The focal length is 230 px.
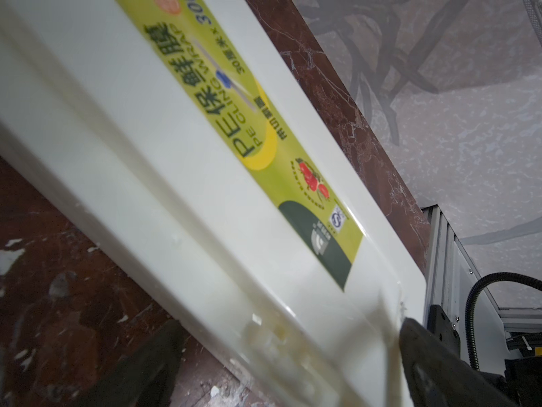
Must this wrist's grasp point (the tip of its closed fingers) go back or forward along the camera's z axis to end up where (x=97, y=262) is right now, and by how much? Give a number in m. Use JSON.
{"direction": "forward", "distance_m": 0.034}

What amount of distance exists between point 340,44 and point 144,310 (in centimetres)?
47.1

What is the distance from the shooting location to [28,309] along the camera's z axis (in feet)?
0.36

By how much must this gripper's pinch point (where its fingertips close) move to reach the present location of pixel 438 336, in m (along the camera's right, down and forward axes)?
(0.211, 0.112, 0.185)

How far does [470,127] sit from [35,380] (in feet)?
1.76

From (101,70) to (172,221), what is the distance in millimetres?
47

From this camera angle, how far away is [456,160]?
0.39m

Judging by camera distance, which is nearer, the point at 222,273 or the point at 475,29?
the point at 222,273

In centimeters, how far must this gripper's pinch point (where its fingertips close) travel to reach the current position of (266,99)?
9.4

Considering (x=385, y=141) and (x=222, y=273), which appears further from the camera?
(x=385, y=141)

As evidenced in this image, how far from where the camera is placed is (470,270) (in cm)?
43.7

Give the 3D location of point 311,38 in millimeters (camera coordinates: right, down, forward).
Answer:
(65, -239, 349)

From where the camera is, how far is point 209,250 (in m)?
0.08

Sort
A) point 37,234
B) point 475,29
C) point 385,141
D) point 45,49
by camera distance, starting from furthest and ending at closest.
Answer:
point 385,141, point 475,29, point 37,234, point 45,49

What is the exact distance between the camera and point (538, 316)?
42.9cm

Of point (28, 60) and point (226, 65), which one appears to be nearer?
point (28, 60)

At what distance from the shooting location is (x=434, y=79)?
353mm

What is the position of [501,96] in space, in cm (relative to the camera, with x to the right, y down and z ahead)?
(35.0, -15.1, 31.6)

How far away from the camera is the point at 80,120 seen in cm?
7.4

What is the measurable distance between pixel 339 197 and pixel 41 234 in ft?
0.48

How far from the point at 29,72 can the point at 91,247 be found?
0.279 feet

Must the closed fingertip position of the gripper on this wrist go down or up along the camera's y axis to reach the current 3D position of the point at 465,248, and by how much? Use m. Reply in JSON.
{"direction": "down", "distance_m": 0.042}

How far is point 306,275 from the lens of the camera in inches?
3.29

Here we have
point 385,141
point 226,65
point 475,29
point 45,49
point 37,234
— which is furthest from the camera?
point 385,141

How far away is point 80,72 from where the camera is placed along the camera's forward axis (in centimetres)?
7.0

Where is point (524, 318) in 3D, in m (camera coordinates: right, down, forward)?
(0.542, 0.231, 0.445)
